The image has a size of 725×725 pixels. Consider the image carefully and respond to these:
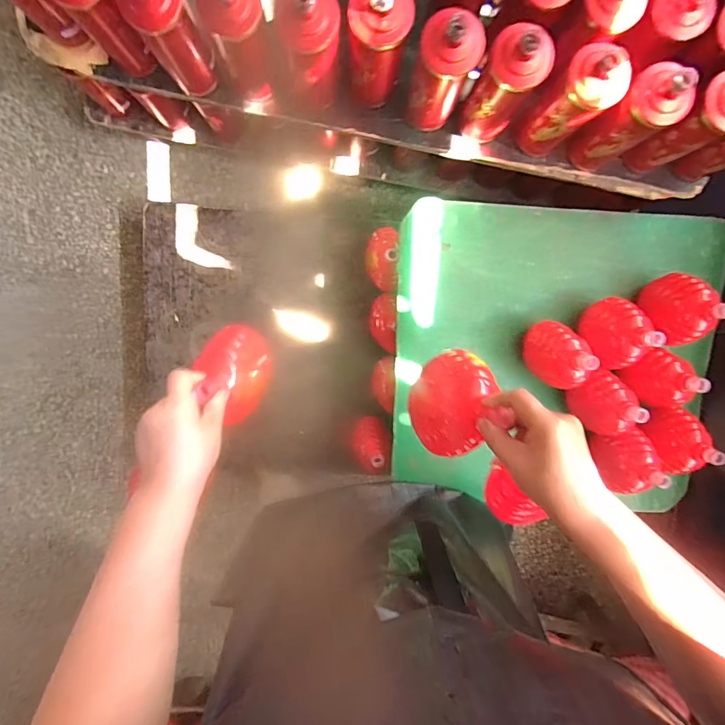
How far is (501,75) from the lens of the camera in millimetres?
548

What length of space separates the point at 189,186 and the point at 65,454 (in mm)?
823

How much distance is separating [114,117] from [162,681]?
1.051 m

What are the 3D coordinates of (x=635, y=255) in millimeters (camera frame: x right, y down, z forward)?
(579, -228, 842)

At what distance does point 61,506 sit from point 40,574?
0.757ft

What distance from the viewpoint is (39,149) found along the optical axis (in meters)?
1.009

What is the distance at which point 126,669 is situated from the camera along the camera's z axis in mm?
311

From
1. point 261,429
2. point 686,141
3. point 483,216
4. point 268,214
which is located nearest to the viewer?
point 686,141

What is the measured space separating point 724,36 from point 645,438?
646 millimetres

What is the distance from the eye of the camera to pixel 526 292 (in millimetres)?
820

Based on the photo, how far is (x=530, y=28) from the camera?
0.501 m

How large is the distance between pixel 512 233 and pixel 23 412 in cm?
134.1

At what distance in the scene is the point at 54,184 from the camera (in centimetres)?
101.7

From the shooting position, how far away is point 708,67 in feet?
1.851

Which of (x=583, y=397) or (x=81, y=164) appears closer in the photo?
(x=583, y=397)

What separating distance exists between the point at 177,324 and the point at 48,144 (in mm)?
583

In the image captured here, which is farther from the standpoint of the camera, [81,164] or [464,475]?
[81,164]

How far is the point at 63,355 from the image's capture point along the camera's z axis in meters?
1.077

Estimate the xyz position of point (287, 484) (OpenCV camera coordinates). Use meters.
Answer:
(-0.204, 0.333, 1.085)

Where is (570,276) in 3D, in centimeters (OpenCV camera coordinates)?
(43.7, -18.0, 83.2)

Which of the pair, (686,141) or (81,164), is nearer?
(686,141)

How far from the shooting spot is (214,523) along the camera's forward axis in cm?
116.2

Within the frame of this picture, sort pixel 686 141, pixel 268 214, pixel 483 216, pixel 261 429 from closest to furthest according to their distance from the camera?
1. pixel 686 141
2. pixel 483 216
3. pixel 268 214
4. pixel 261 429
